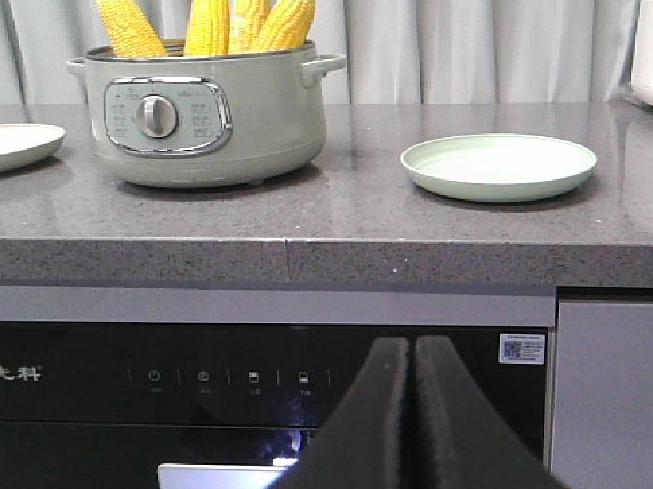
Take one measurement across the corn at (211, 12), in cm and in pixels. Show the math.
Actual size ≈ 4.4 cm
Edge pixels: (190, 9), (229, 15)
Apparent size = √((229 - 190)² + (15 - 9)²) = 39 px
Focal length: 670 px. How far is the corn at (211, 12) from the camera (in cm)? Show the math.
Distance from the camera = focal length · actual size / apparent size = 670 · 4.4 / 39 = 75.6 cm
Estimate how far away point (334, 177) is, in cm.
72.4
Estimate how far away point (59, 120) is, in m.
1.063
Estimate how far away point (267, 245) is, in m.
0.557
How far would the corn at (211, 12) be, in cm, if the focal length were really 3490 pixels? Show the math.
Distance from the camera = focal length · actual size / apparent size = 3490 · 4.4 / 39 = 393.7 cm
